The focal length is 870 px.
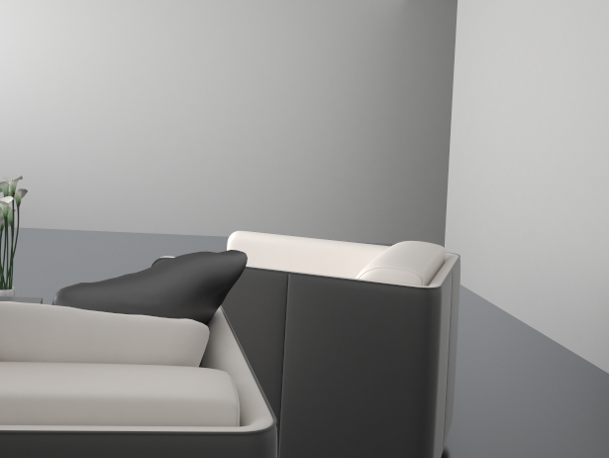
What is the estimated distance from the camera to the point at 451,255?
3268 mm

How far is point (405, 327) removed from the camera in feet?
8.60

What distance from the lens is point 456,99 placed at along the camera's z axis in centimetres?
648

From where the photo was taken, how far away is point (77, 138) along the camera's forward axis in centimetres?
750

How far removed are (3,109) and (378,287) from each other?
18.5 ft

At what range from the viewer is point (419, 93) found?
7946mm

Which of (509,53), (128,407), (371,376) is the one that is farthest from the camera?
(509,53)

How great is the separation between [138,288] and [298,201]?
20.2ft

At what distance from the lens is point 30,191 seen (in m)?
7.50

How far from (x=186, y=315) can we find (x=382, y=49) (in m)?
6.26

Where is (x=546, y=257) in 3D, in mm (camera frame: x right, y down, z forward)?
(1333, 144, 5019)

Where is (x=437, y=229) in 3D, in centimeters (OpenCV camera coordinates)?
(120, -1, 815)

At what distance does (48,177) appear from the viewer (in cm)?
751

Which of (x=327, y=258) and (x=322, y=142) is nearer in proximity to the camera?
(x=327, y=258)

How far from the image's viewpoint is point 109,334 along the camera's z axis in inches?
60.4

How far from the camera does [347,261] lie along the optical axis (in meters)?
3.37

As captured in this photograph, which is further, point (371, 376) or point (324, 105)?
point (324, 105)

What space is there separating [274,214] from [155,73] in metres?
1.64

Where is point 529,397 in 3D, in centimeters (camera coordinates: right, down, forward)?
(94, 69, 391)

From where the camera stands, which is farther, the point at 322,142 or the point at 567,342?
the point at 322,142

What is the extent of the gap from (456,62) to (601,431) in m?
3.54

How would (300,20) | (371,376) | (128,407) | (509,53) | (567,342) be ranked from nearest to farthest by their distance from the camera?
(128,407)
(371,376)
(567,342)
(509,53)
(300,20)

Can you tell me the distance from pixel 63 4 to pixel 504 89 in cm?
393
